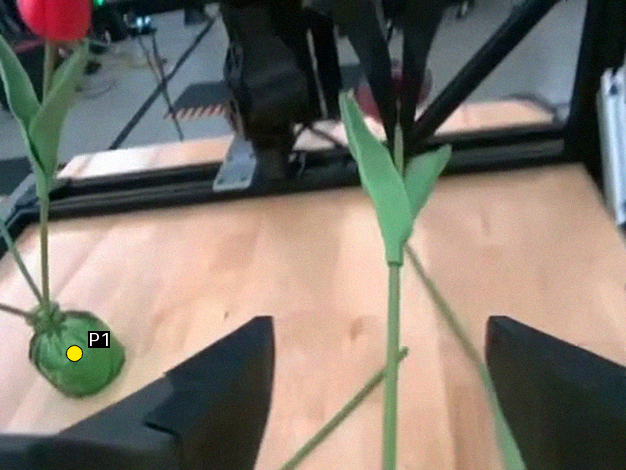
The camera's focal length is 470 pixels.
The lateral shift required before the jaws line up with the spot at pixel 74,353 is twenty-four centimetres to the left.
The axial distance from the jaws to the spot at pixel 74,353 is twenty-five centimetres.
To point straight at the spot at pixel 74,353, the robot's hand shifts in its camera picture down.
